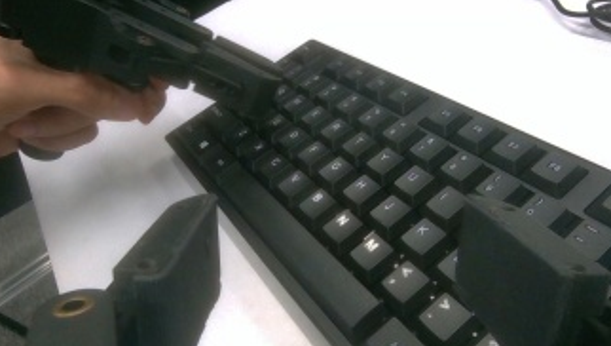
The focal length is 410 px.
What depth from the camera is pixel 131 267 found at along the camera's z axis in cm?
6.8

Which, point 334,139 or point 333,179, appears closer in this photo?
point 333,179

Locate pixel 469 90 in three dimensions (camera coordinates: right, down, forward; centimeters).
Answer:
(9.9, -5.0, 25.2)

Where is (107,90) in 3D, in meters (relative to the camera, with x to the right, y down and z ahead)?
(-0.101, -0.042, 0.210)

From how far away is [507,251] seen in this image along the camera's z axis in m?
0.080

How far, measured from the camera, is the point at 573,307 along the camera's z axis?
66 mm

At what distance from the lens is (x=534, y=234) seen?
3.08 inches

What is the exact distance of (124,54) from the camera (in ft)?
0.615

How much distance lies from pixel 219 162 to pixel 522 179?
0.504 ft

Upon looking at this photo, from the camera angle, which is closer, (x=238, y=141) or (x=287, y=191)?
(x=287, y=191)

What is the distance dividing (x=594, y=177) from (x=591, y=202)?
0.041ft

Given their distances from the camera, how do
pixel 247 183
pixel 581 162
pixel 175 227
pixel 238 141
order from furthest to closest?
pixel 238 141 → pixel 247 183 → pixel 581 162 → pixel 175 227

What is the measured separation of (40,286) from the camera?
43.31 inches

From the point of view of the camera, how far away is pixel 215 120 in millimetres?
264

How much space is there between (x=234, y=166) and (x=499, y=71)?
6.78 inches

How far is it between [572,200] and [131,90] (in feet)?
0.687

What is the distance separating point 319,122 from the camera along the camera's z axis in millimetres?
233

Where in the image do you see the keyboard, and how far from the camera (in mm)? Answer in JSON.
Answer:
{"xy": [393, 145], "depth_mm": 205}
